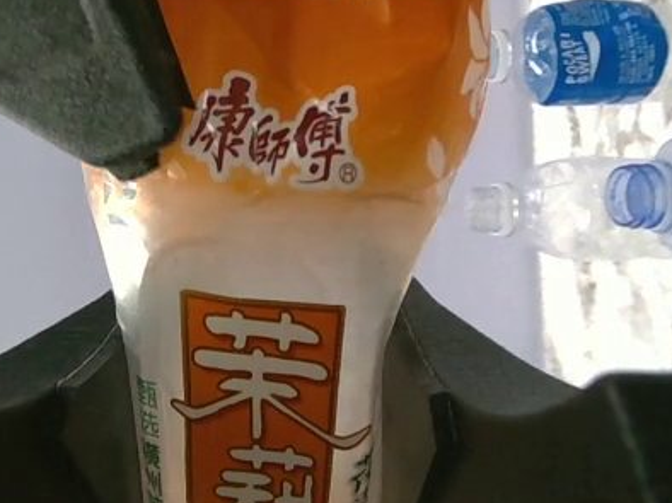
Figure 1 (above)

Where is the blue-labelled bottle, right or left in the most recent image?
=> right
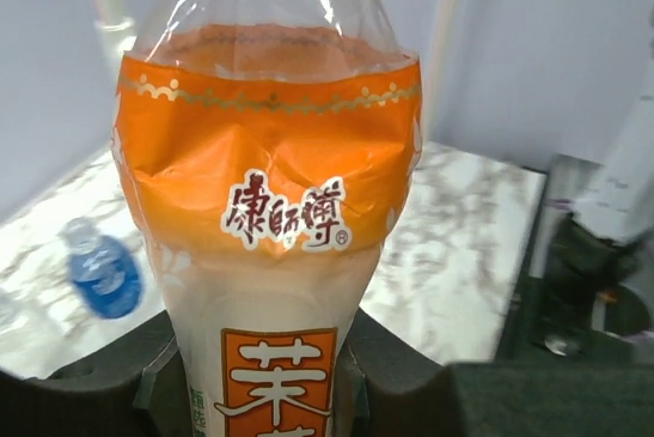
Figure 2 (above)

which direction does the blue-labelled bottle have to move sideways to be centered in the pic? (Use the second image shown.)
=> right
